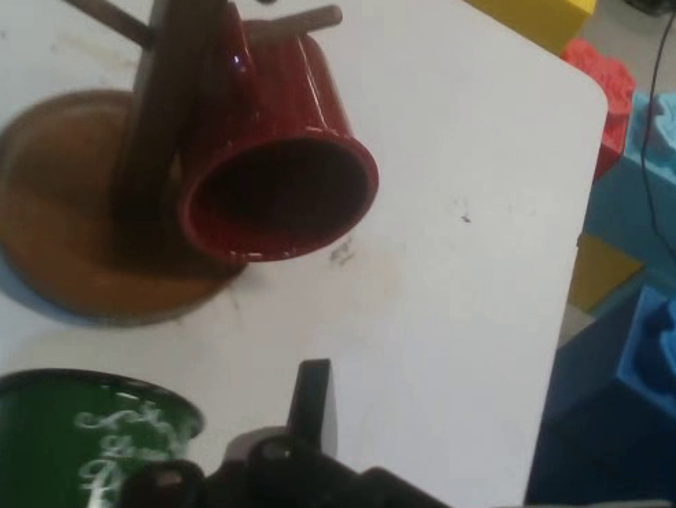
Q1. is the spot at pixel <354, 47> more distant from the lens than the spot at pixel <428, 284>
(yes/no)
A1. Yes.

Q2. is the spot at pixel <557, 190> more distant from the lens than the spot at pixel <55, 22>
(yes/no)
A2. Yes.

Q3. I'd like the distance from the camera to the spot at pixel <141, 330>. (Unit: m) Leave out the unit.
A3. 0.439

Q4. Please tell me the depth of the spot at pixel <119, 203> as seen from the camera. (Unit: m) Leave out the unit.
A4. 0.446

Q5. Estimate the camera's range to the spot at pixel <191, 299>. (Unit: m) Leave out the unit.
A5. 0.443

Q6. For the log: distance between the spot at pixel <354, 47> and the spot at pixel <141, 330> (m)? Leave out the unit.
A6. 0.297

